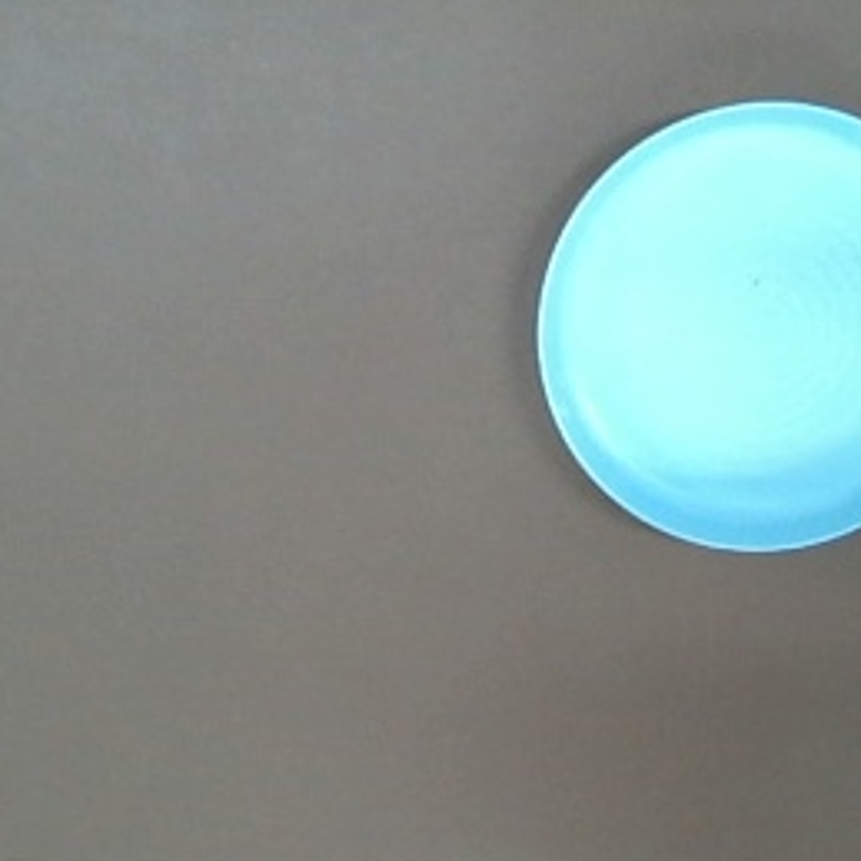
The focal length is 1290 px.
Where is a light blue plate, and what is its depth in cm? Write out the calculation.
Position in the image: (769, 304)
Edge pixels: (766, 104), (766, 550)
Size in pixels = 550 - 104 = 446 px
Physical size ≈ 18.4 cm
Depth = focal length · physical size / size in pixels = 1290 · 18.4 / 446 = 53.2 cm
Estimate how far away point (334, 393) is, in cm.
55.9
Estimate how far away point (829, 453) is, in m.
0.551
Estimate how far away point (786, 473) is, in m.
0.554
